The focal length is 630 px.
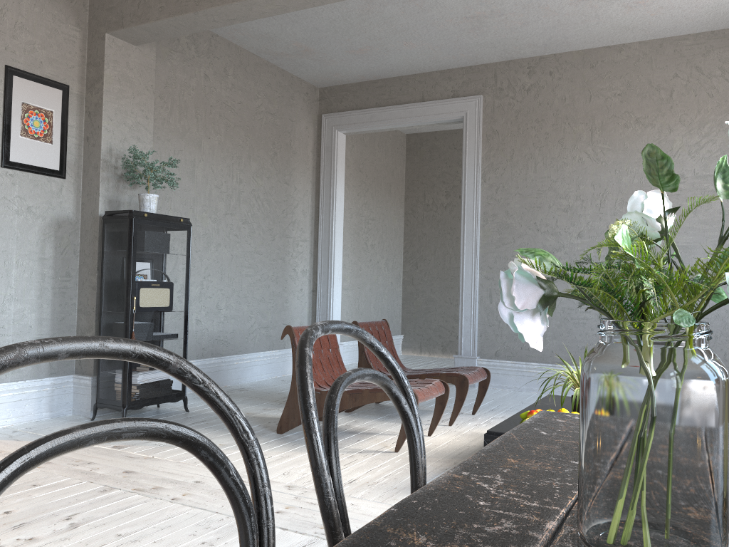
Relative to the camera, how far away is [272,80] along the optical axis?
21.7ft

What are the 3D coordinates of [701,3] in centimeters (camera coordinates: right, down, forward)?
(247, -214, 502)

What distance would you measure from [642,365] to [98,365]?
14.8 feet

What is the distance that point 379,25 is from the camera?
560 cm

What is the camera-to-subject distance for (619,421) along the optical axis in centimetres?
56

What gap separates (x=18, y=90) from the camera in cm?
421

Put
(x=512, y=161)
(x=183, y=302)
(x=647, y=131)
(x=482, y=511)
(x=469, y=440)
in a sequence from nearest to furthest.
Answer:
(x=482, y=511) → (x=469, y=440) → (x=183, y=302) → (x=647, y=131) → (x=512, y=161)

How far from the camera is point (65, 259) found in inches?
179

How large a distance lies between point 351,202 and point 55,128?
4.09m

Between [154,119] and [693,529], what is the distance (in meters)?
5.41

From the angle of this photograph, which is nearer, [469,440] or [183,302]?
[469,440]

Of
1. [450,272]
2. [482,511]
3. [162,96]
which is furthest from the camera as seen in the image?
[450,272]

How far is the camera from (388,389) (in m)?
1.14

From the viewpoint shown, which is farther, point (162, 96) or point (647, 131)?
point (647, 131)

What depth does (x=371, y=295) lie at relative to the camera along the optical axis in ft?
28.2

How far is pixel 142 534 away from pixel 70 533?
10.7 inches

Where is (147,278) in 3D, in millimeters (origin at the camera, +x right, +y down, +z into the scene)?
(-1711, 37, 4422)

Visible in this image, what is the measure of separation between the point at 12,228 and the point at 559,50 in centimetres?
490

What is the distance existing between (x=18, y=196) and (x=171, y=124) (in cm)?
153

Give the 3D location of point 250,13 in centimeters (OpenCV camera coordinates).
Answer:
(-94, -173, 419)

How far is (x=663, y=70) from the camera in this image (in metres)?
5.69

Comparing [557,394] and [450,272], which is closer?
[557,394]

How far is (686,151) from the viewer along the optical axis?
5.58 m
